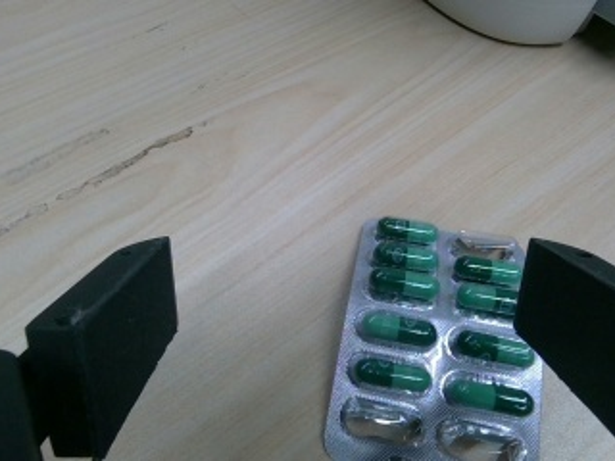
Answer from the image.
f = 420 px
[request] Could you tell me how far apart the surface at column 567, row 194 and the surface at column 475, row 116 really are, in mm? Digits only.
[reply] 52
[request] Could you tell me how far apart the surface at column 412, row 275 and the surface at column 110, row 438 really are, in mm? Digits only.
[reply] 96
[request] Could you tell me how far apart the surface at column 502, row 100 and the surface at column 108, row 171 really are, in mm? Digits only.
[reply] 179
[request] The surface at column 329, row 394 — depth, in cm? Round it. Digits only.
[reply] 13
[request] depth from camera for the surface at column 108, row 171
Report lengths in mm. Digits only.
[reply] 173
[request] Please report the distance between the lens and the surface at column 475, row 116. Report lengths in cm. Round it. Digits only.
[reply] 19
